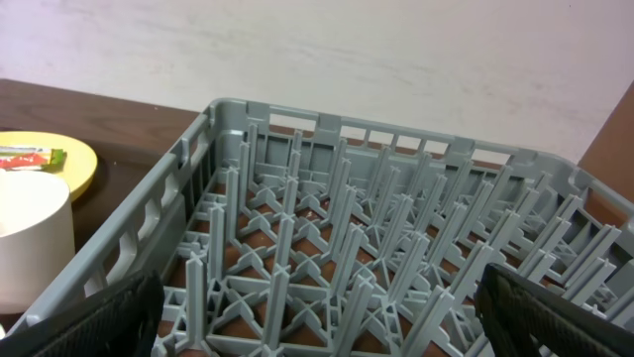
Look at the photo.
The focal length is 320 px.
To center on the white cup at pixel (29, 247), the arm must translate left.
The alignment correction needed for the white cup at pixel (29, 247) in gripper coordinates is 18.5 centimetres left and 5.6 centimetres down.
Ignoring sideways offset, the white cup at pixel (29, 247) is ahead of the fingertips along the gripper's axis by 9.6 centimetres.
